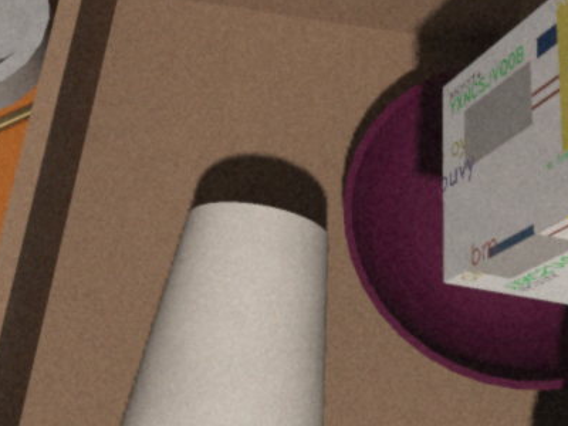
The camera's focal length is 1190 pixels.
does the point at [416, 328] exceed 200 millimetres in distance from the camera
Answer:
Yes
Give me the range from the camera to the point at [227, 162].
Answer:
~467 millimetres
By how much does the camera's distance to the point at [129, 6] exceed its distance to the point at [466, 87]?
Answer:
~139 millimetres
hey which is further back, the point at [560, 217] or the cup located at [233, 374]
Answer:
The cup located at [233, 374]
